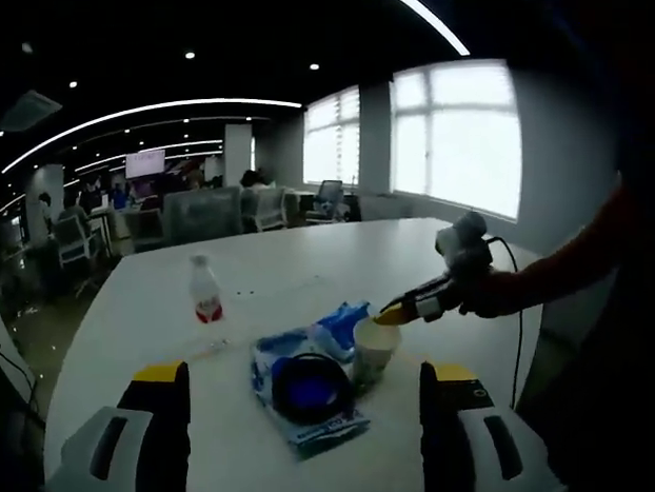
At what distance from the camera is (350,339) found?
35.9cm

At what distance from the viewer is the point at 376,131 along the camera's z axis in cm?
267.8

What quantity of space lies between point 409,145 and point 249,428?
9.280ft

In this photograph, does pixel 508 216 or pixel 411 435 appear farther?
pixel 508 216

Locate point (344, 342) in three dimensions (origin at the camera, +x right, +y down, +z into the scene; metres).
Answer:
(0.030, 0.163, 0.354)

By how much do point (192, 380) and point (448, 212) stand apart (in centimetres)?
238.2

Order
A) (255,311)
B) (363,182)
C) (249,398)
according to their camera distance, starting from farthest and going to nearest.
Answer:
(363,182), (255,311), (249,398)

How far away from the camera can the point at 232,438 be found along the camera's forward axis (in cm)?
18.5

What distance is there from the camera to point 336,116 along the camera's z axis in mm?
3325

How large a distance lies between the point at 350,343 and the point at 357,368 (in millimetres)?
63

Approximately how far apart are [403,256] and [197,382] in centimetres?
66.7

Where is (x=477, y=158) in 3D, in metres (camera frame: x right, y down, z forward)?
(1.470, -0.869, 1.707)

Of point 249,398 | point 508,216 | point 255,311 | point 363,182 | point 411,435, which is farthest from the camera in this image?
point 363,182

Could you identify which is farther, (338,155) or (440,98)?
(338,155)

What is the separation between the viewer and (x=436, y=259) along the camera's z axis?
694mm

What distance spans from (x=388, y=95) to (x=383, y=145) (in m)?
0.722

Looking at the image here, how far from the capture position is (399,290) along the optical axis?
0.520 meters

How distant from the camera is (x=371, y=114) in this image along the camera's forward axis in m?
2.677

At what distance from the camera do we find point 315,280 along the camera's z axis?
574mm

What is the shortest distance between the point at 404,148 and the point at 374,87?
1031 mm

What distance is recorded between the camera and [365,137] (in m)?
2.860

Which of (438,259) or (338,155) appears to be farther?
(338,155)

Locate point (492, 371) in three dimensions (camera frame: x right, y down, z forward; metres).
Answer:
(0.284, 0.206, 0.257)
